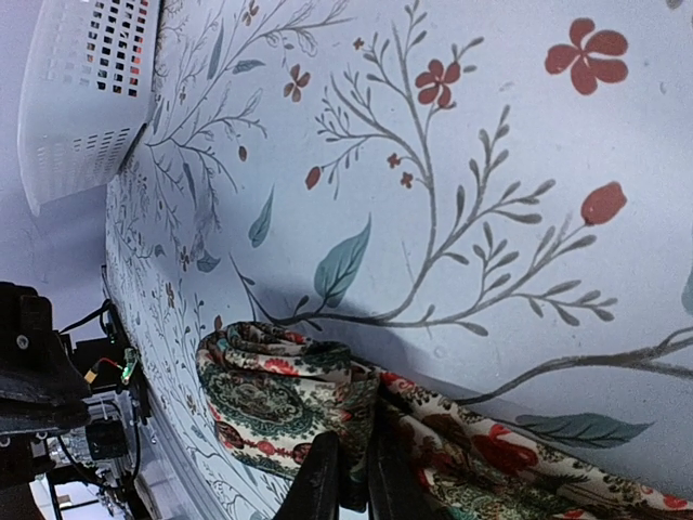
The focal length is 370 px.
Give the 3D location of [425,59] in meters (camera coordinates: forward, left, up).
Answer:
(0.081, -0.019, 0.049)

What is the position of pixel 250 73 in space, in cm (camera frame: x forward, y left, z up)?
(14.0, 4.2, 7.8)

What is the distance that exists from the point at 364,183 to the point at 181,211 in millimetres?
149

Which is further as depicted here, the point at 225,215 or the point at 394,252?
the point at 225,215

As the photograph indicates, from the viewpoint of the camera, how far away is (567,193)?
0.061m

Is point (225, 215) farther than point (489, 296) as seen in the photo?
Yes

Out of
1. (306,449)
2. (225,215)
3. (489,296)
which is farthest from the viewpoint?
(225,215)

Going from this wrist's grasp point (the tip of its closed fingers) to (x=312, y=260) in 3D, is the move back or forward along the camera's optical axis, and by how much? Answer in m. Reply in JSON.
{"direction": "forward", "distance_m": 0.024}

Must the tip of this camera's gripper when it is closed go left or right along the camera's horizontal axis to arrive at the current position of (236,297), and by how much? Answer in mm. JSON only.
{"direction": "left", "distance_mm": 51}

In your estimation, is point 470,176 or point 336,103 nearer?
point 470,176

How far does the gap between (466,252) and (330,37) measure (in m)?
0.080

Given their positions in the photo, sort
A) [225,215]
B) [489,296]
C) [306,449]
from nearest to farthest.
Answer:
1. [489,296]
2. [306,449]
3. [225,215]

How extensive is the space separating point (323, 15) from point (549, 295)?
0.355 ft

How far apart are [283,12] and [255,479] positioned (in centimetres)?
22.0

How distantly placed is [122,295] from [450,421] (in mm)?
431

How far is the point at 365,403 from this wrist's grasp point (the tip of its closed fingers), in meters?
0.019

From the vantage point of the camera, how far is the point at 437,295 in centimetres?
8.4

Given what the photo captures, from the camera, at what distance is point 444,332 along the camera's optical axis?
84mm

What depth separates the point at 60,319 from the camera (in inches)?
20.66

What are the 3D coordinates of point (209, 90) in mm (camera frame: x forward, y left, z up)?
(172, 73, 88)

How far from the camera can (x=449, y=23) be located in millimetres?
75

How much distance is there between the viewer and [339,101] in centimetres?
10.3

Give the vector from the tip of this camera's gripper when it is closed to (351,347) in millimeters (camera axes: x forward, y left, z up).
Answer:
(14, 1, 26)

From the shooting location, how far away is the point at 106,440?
0.575m

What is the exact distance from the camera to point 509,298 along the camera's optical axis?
0.235ft

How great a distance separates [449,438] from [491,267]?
0.134ft

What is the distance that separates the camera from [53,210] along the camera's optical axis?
0.457 metres
